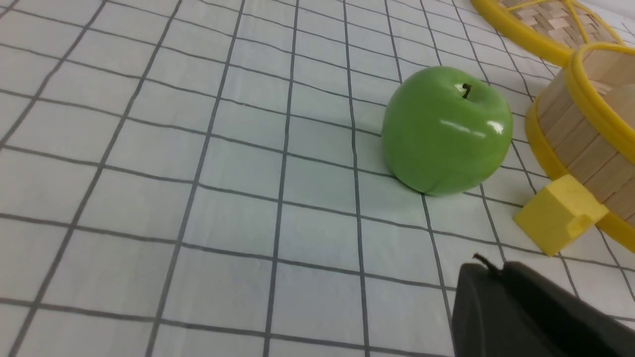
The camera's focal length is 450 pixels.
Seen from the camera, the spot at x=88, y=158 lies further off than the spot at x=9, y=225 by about 37 mm.
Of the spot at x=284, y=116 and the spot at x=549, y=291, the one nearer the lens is the spot at x=549, y=291.
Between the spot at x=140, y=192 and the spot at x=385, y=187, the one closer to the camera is the spot at x=140, y=192.
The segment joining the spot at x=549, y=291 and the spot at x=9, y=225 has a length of 214 mm.
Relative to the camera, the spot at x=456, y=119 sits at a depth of 252 mm.
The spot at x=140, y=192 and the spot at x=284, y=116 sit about 114 mm from each other.
